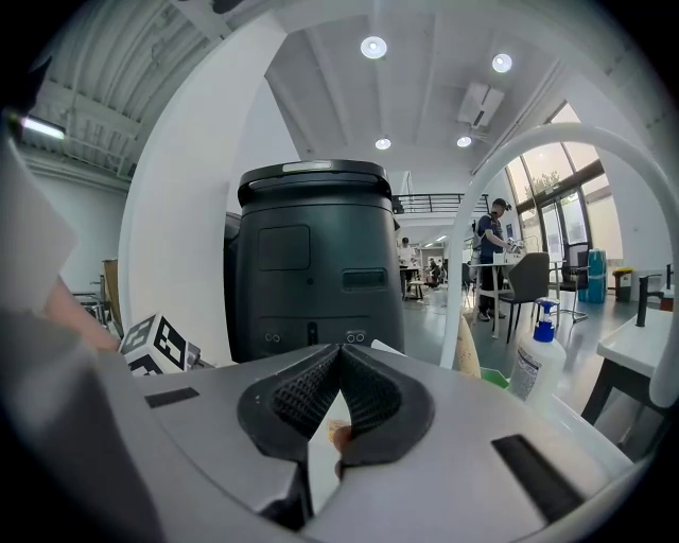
viewer distance to the surface at (301, 219)	42.8 centimetres
viewer distance to the surface at (438, 173)	497.9 centimetres
viewer distance to the surface at (395, 308)	44.6 centimetres
